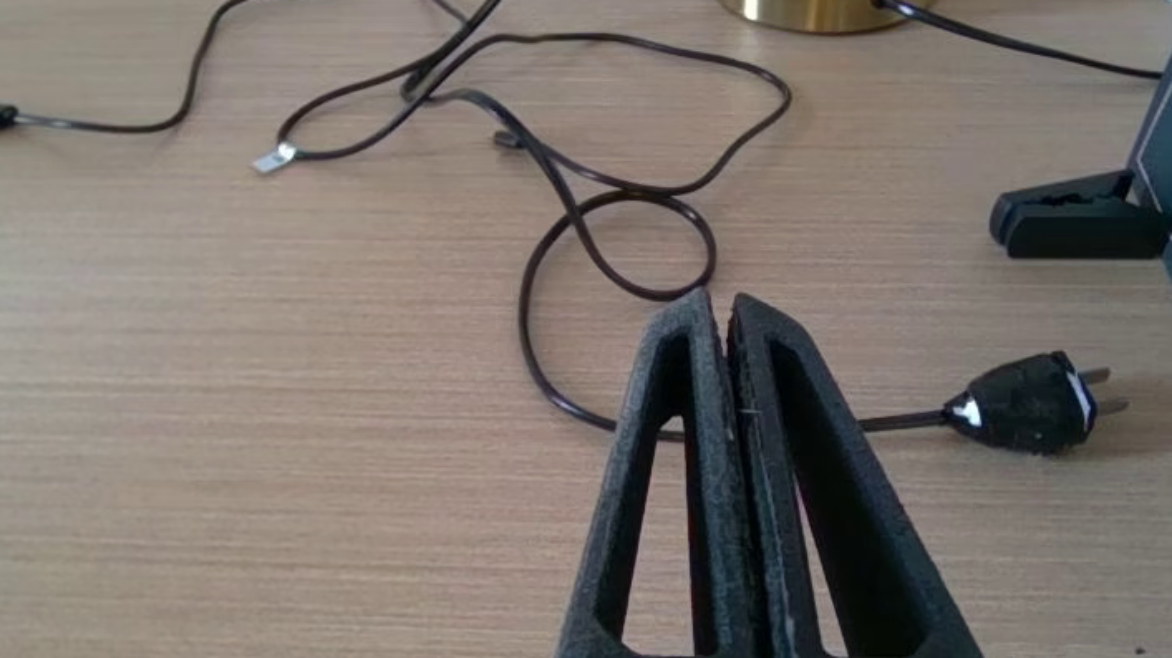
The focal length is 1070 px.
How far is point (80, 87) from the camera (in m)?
0.488
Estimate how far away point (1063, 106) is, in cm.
45.7
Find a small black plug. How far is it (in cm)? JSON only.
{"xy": [1030, 410], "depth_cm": 32.1}
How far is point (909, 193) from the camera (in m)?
0.421
